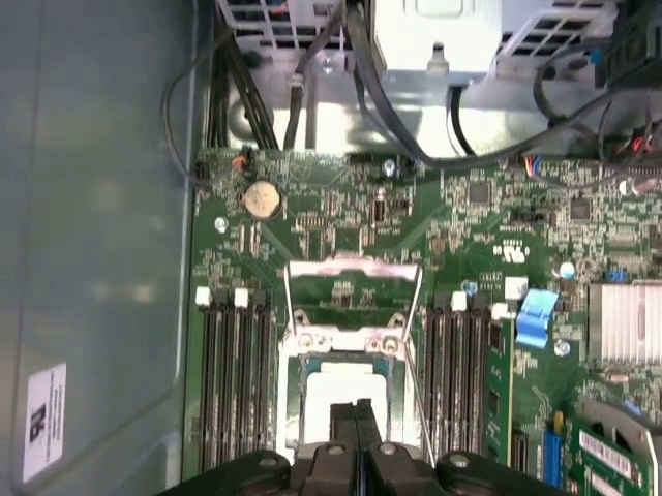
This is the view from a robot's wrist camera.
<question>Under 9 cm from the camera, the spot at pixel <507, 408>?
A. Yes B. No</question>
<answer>B.</answer>
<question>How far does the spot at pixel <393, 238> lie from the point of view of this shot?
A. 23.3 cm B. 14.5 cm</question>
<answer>A.</answer>
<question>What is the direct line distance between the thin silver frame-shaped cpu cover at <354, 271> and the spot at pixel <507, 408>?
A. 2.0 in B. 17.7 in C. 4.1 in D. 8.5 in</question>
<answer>C.</answer>
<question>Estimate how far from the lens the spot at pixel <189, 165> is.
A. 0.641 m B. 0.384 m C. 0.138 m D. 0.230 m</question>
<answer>D.</answer>
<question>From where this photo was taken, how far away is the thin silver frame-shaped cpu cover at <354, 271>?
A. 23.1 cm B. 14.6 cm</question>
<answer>A.</answer>
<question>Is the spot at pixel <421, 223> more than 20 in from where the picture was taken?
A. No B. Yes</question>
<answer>A.</answer>
